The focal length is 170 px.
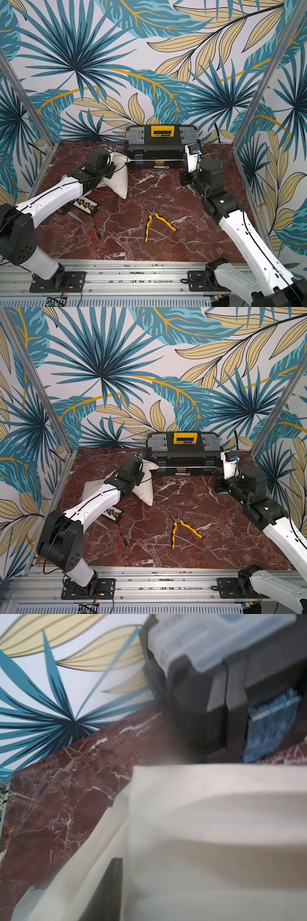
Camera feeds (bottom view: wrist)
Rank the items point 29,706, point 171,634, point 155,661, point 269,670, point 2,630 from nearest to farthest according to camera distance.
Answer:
point 269,670
point 171,634
point 155,661
point 2,630
point 29,706

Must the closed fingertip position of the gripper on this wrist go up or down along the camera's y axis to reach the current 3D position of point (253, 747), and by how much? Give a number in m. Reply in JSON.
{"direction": "up", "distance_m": 0.071}

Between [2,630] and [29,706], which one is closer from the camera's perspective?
[2,630]

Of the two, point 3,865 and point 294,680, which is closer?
point 294,680

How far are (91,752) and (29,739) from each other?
15.2 centimetres

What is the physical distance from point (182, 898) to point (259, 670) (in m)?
0.192

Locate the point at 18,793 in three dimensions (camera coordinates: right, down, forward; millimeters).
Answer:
(-354, 63, 420)

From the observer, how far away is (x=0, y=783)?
46.2 centimetres

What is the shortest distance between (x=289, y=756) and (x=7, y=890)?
1.816 feet

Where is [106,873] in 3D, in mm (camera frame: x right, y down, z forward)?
(-22, 45, 77)

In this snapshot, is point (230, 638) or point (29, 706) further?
point (29, 706)

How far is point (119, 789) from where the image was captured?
1.111 ft

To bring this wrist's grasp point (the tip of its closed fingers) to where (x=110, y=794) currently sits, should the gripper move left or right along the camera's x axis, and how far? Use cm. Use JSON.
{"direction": "left", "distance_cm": 8.0}

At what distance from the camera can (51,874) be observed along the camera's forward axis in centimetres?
30.4

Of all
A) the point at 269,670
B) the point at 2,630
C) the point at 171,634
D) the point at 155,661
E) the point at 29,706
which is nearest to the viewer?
the point at 269,670

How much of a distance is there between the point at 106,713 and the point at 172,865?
344 mm

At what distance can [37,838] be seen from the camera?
34.6 centimetres

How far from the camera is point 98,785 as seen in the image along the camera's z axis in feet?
1.172

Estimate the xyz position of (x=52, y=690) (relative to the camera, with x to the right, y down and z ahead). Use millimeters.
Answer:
(-201, -143, 325)

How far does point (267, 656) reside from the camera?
0.481 ft

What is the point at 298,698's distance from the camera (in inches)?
6.52

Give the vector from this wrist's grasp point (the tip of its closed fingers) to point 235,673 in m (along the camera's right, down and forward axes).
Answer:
(0.075, -0.123, 0.053)

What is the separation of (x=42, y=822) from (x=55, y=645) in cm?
32.5

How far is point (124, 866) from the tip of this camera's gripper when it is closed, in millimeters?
79

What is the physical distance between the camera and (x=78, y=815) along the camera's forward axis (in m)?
0.342

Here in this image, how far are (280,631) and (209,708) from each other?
0.258 feet

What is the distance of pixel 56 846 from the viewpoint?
0.325 metres
